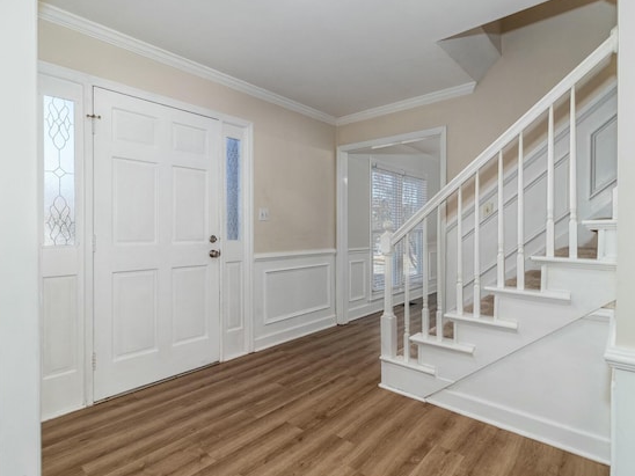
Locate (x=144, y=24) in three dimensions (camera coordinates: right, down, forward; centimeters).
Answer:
(-107, -132, 222)

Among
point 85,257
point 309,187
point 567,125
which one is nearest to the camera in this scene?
point 85,257

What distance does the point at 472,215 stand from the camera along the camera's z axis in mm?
3179

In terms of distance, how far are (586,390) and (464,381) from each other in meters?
0.61

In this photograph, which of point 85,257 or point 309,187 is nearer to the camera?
point 85,257

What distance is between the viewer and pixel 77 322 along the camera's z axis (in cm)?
222

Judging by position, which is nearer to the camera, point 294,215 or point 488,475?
point 488,475

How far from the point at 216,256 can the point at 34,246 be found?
6.07 ft

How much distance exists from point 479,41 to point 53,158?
10.1 feet

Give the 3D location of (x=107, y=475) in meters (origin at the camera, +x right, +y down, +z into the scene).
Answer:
(-0.95, 1.08, 1.61)

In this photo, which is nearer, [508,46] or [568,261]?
[568,261]

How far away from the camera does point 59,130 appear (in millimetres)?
2149

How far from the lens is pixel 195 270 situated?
9.17 feet

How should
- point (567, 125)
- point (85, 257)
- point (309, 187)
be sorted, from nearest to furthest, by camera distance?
point (85, 257) < point (567, 125) < point (309, 187)

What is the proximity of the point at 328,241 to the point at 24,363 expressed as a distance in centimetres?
316

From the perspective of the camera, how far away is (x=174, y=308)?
2.68 metres

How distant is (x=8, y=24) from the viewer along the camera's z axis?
101cm

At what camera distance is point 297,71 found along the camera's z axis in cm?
285

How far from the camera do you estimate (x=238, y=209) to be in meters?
3.13

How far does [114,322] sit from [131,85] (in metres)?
1.61

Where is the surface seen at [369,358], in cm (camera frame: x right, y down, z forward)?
(45, 105, 307)

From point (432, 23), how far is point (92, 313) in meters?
2.81

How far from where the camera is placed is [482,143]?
307cm
